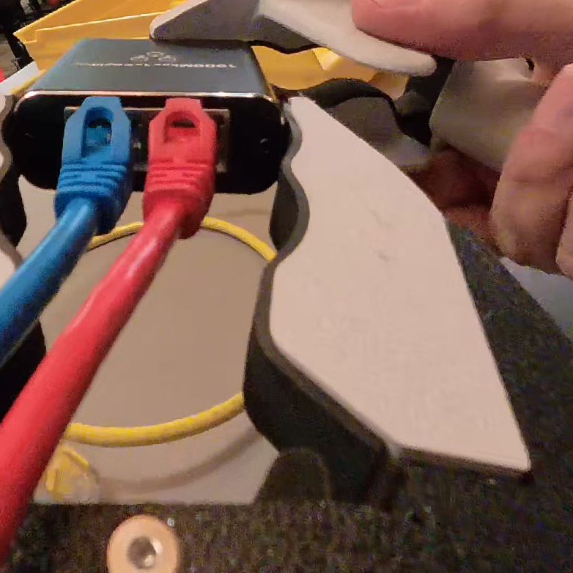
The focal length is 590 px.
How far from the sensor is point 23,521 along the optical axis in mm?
54

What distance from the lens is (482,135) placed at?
177mm

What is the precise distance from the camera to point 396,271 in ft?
0.291

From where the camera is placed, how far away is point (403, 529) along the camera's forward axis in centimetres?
6.1

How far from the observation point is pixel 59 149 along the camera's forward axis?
11.1 centimetres

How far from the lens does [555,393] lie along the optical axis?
3.11 inches

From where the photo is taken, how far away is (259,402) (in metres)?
0.082
